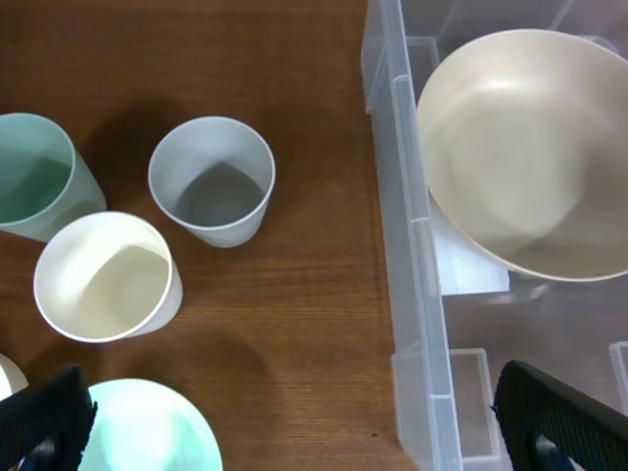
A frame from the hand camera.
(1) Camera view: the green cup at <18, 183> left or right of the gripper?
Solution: left
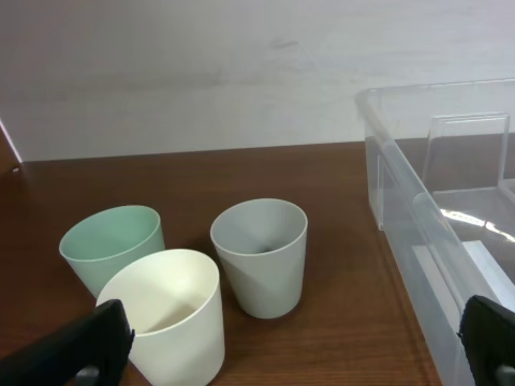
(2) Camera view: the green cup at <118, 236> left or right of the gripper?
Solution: left
